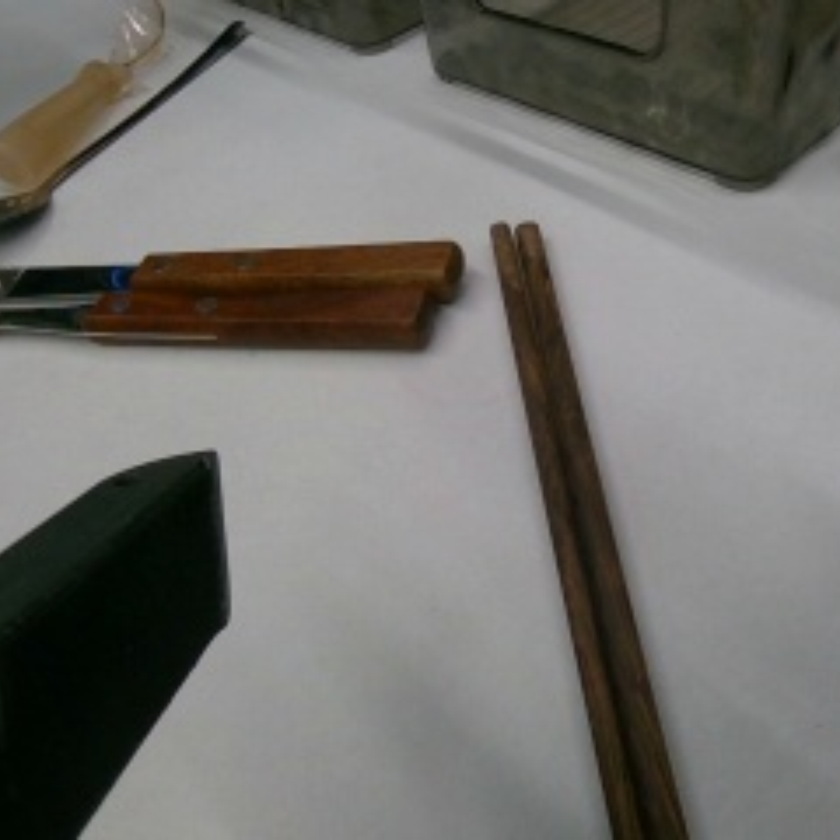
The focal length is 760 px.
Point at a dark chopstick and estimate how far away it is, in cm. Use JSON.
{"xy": [642, 799], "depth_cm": 12.1}
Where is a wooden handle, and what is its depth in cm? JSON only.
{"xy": [393, 264], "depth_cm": 20.1}
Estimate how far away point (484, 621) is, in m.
0.145
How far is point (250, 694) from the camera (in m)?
0.141
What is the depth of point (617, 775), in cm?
12.1
